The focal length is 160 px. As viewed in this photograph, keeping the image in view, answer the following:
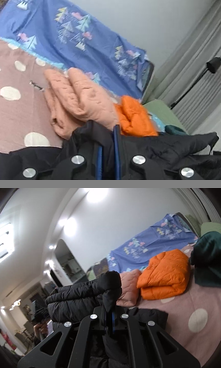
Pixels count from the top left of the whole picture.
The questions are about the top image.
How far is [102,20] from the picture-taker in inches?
53.57

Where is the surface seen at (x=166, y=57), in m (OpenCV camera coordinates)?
(0.728, -0.419, 1.911)

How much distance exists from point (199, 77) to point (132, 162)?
5.612 ft

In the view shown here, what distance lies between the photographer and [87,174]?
74mm

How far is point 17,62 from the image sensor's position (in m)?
0.677

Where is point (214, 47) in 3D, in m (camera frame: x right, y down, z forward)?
(1.180, -0.477, 1.457)

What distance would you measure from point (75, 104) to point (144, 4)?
1.469 meters

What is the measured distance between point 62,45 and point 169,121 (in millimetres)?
1148

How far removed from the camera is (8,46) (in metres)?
0.710

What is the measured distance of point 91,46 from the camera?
1264mm

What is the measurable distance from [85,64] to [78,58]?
0.071m

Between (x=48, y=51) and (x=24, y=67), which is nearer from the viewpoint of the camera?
(x=24, y=67)

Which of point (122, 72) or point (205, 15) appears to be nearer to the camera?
point (122, 72)

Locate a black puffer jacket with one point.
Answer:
[170, 146]

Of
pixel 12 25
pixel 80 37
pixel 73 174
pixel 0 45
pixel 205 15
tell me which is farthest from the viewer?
pixel 205 15

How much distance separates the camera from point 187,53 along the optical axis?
68.61 inches

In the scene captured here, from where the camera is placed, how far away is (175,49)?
6.235ft

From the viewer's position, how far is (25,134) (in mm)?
338

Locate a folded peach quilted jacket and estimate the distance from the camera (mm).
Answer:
(78, 98), 415 mm
